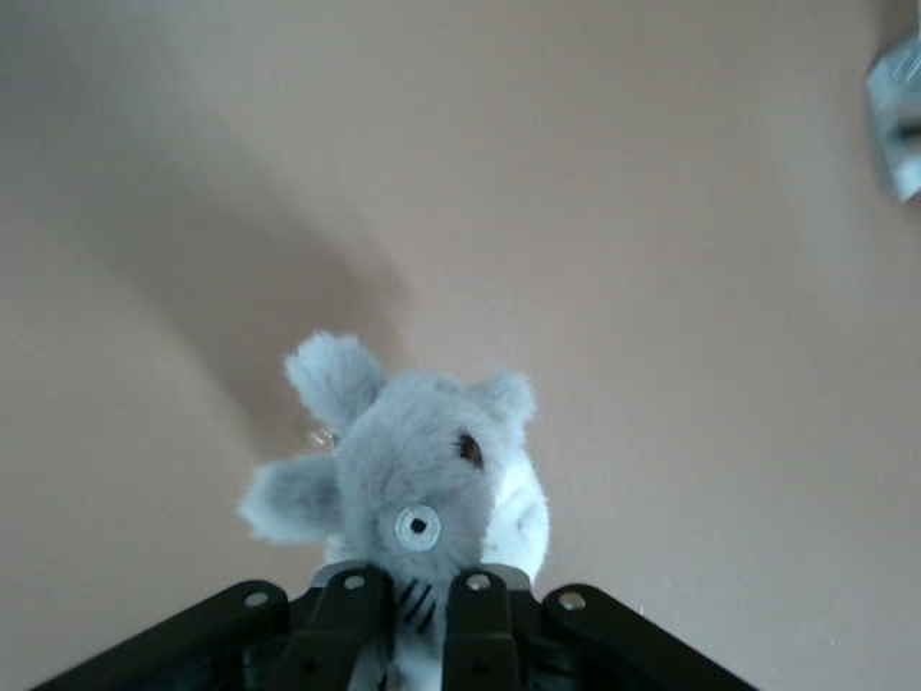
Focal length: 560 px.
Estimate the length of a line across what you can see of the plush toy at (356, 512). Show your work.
Actual span ≈ 8.1 cm
Edges: (249, 489), (544, 555)
Apparent span = sqrt((544 - 249)^2 + (555 - 489)^2) = 302 px
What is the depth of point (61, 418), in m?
0.236
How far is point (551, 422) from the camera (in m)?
0.300
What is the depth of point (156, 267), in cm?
23.1
